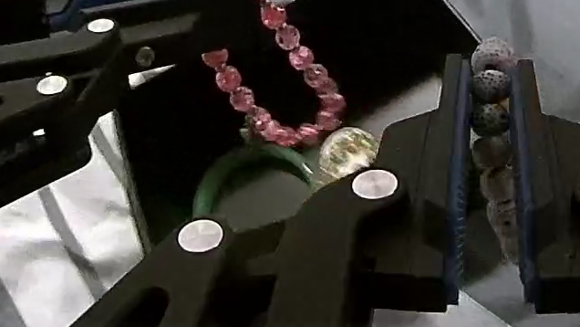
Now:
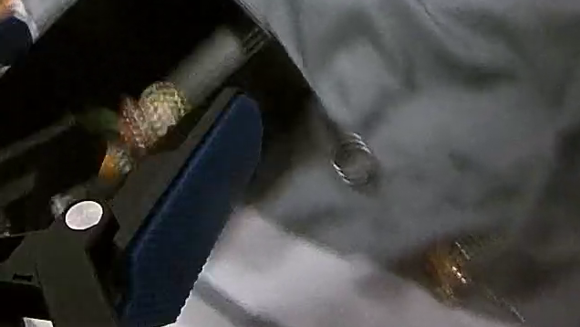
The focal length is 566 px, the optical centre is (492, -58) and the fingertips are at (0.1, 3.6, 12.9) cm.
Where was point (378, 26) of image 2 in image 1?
out of view
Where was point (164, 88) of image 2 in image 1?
[359, 137]
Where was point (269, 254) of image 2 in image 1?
out of view
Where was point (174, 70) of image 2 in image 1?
[368, 116]
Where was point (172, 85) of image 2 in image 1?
[367, 134]
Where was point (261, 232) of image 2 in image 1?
[472, 315]
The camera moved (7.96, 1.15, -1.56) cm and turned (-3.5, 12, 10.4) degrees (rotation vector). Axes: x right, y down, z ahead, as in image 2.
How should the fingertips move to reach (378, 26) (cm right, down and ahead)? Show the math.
Same point in image 1: out of view, so can't triangulate
Estimated depth ~ 28.7 cm
Right of the camera ~ -6.0 cm
Down from the camera ~ 4.3 cm
From the fingertips = (right, down, depth) - fingertips = (-6.0, 4.3, 28.7) - (0.1, 3.6, 12.9) = (-6.1, 0.7, 15.8) cm
Would closing now pinch that exact spot? no
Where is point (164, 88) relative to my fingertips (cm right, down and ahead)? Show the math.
Same point in image 1: (359, 137)
Lens distortion: too large to triangulate
Estimated depth ~ 28.2 cm
Right of the camera ~ -19.2 cm
Down from the camera ~ 8.5 cm
From the fingertips = (right, down, depth) - fingertips = (-19.2, 8.5, 28.2) - (0.1, 3.6, 12.9) = (-19.3, 4.9, 15.3) cm
Would closing now pinch that exact spot? no
